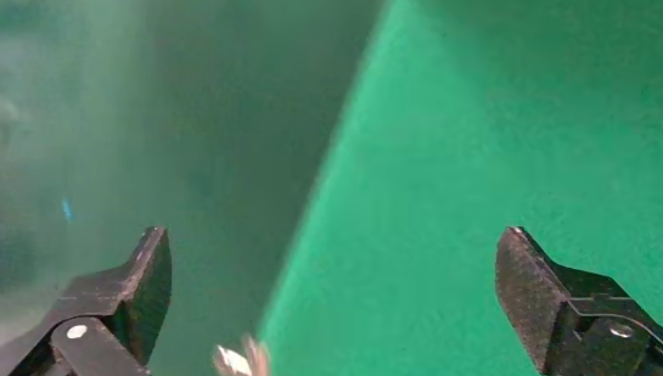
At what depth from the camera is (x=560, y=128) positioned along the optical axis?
0.240 metres

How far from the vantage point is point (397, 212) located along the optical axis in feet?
1.019

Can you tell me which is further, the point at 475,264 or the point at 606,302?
the point at 475,264

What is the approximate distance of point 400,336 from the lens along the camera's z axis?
1.080 ft

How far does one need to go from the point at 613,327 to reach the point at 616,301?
0.044ft

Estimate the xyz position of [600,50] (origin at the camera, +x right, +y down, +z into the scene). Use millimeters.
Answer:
(108, -55, 223)

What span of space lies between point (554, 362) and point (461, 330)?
0.175m

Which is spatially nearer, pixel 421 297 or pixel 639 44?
pixel 639 44

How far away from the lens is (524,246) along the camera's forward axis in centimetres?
14.4

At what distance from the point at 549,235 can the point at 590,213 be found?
0.86 inches

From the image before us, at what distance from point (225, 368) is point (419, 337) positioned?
0.255 metres

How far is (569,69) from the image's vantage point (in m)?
0.232

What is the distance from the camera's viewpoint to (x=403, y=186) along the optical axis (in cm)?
30.4

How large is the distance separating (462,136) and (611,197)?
0.074 m

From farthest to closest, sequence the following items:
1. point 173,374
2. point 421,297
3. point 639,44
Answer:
point 173,374, point 421,297, point 639,44

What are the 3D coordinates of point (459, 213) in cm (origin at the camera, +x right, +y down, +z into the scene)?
(6.7, 1.4, 28.3)

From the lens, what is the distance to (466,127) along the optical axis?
27.0 cm

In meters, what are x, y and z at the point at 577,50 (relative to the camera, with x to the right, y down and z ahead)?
(0.102, -0.057, 0.229)

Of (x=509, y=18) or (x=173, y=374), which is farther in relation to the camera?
(x=173, y=374)

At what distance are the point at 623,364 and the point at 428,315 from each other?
8.50 inches

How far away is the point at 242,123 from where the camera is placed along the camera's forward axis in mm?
404

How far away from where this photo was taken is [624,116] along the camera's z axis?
221 mm

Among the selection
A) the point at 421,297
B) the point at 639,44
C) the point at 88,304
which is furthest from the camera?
the point at 421,297
